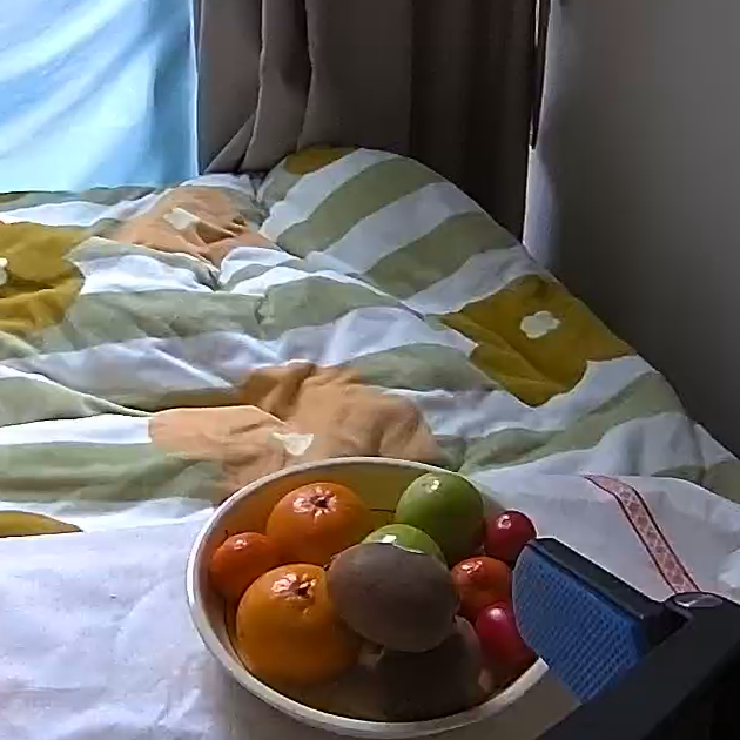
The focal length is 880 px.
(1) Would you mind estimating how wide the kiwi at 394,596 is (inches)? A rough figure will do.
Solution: About 2 inches
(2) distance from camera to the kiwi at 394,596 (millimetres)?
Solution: About 377 millimetres
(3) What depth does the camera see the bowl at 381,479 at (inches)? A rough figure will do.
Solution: About 21 inches
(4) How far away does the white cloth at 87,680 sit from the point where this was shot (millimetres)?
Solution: About 422 millimetres
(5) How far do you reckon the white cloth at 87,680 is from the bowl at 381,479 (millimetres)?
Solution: About 213 millimetres
